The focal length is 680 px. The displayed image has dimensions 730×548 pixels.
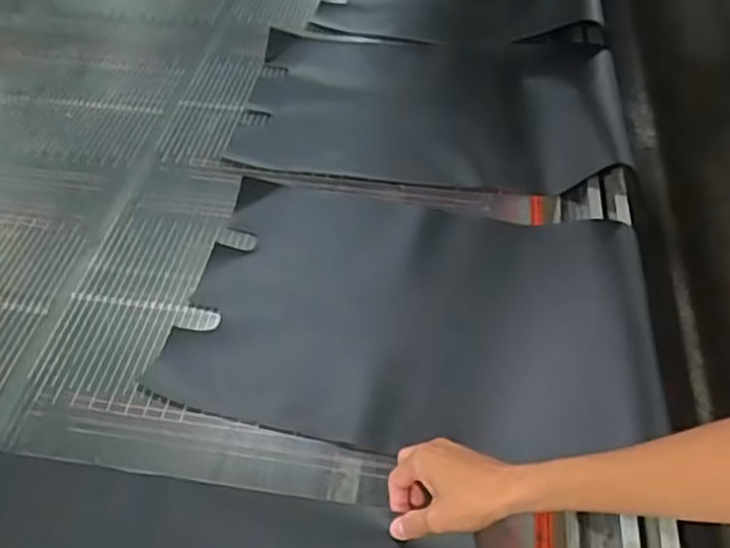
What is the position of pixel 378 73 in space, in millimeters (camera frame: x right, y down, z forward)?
(22, -321, 1097)

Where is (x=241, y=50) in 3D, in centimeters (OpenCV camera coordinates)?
(-20.1, -36.5, 111.5)

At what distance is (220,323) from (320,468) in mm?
207

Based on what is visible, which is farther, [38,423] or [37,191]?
[37,191]

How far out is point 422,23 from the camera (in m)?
1.190

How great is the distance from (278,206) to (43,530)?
0.463 meters

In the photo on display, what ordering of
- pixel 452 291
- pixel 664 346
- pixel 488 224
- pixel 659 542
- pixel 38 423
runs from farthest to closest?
pixel 664 346 → pixel 488 224 → pixel 452 291 → pixel 38 423 → pixel 659 542

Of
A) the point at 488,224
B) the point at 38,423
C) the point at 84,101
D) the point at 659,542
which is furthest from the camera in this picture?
the point at 84,101

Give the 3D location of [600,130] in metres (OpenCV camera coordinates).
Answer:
(0.344, -0.209, 1.002)

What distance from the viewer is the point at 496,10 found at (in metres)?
1.298

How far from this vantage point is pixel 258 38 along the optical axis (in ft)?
3.724

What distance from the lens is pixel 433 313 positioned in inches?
29.70

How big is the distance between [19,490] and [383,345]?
37.4 cm

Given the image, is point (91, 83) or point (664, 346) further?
point (664, 346)

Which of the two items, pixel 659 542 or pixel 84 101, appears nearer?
pixel 659 542

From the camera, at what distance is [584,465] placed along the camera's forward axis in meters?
0.505

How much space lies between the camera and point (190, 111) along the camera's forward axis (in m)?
1.029

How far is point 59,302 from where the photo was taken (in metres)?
0.794

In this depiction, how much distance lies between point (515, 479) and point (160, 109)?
769 mm

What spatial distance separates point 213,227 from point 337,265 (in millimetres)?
176

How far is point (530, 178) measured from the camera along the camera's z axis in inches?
40.66

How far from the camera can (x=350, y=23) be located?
1193 millimetres

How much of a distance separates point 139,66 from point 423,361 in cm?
71.3
